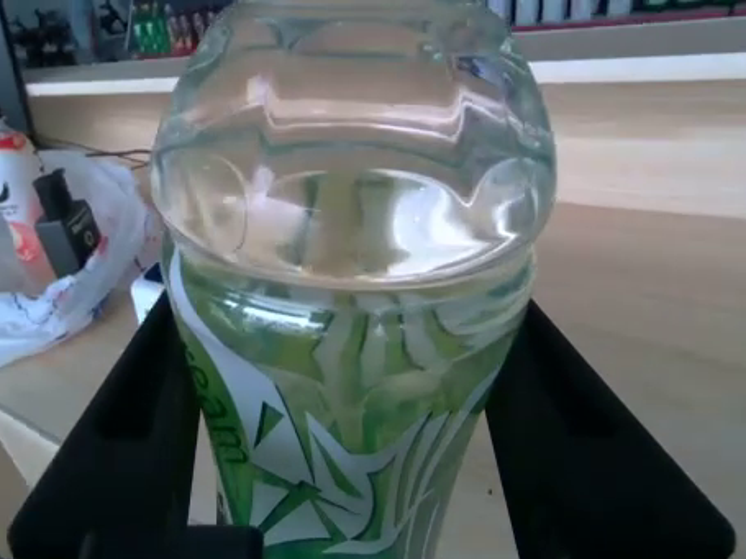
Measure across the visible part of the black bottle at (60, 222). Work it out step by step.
Real size ≈ 6.1 cm
Edge pixels: (38, 234), (90, 209)
Size in pixels = sqrt((90 - 38)^2 + (234 - 209)^2) = 58 px
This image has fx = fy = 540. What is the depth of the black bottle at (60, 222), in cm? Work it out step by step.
Depth = focal length * real size / size in pixels = 540 * 6.1 / 58 = 56.8 cm
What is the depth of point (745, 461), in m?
0.30
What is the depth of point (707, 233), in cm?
47.5
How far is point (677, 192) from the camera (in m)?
0.51
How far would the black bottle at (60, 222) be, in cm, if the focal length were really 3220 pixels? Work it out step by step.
Depth = focal length * real size / size in pixels = 3220 * 6.1 / 58 = 338.7 cm
